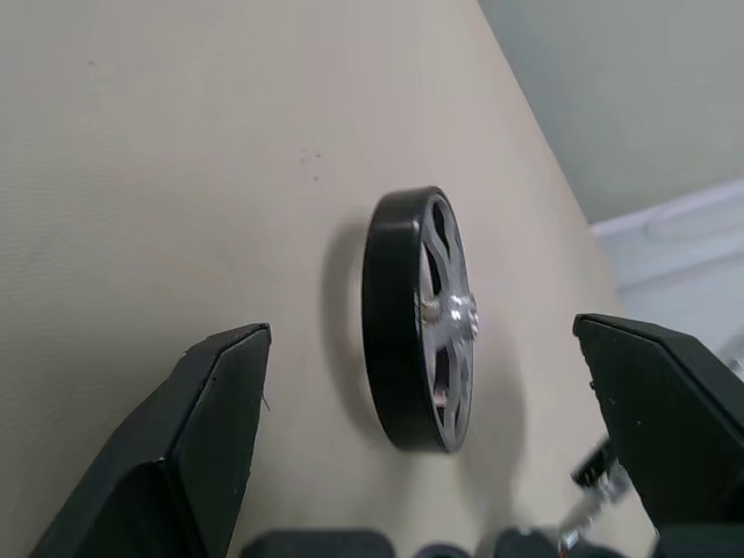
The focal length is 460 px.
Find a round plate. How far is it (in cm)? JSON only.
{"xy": [420, 316], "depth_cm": 12.1}
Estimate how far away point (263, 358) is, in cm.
9.9
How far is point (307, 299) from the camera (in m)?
0.130
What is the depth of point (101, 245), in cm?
8.7
